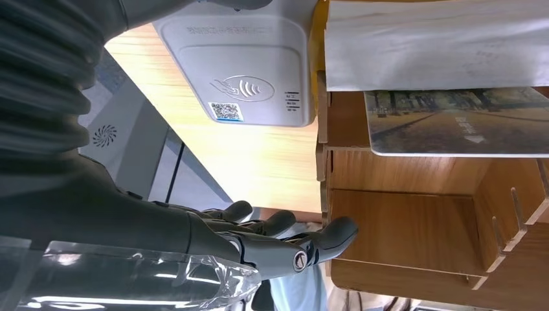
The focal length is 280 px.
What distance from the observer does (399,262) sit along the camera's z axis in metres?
0.186

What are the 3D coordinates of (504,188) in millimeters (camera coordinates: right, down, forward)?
(129, 16, 155)

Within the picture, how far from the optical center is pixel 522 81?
0.283ft

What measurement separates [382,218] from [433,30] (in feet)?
0.489

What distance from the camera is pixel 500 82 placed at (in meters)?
0.088

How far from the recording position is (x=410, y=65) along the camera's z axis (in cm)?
9.0

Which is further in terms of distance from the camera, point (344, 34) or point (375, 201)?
point (375, 201)

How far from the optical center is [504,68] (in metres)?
0.085

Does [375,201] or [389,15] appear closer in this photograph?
[389,15]

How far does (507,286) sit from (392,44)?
188 millimetres

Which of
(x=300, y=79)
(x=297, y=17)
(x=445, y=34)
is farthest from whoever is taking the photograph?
(x=300, y=79)

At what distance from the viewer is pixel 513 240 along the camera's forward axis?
0.476ft

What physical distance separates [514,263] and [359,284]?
0.101 meters

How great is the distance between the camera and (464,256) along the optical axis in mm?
179

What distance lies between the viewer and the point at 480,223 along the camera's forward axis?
0.596ft

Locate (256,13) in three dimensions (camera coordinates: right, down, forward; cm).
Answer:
(-0.8, -6.5, 12.3)

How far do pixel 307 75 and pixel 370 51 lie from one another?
68 millimetres
